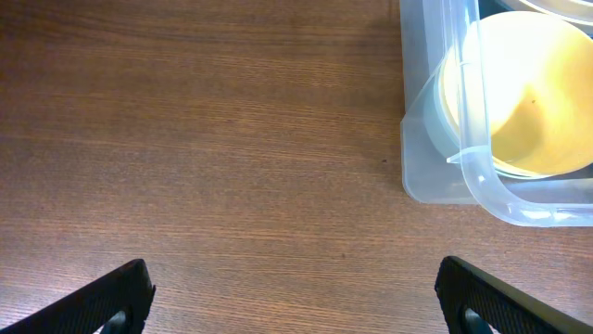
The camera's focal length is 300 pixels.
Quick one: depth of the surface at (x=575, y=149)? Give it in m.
Roughly 0.218 metres.
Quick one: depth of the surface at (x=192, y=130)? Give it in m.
Roughly 0.274 metres.
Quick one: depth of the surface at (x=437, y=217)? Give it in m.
Roughly 0.260 metres.
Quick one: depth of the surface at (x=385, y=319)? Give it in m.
Roughly 0.245 metres.
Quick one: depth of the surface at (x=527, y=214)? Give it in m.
Roughly 0.139 metres.
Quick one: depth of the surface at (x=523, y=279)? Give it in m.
Roughly 0.251 metres.
